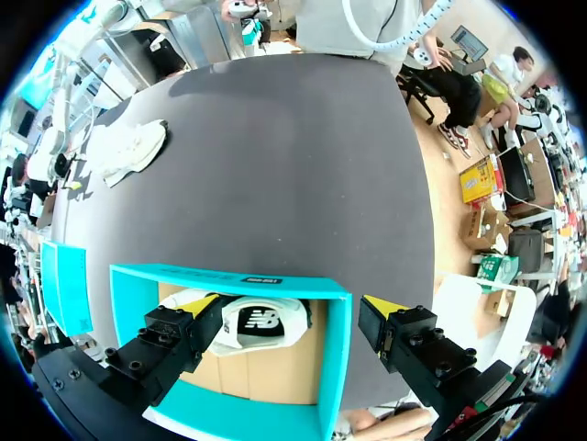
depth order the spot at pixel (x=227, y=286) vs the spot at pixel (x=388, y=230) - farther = spot at pixel (x=388, y=230)
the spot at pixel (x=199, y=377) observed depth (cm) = 30.0
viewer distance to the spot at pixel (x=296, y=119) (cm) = 38.9
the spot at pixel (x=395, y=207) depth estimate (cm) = 35.0
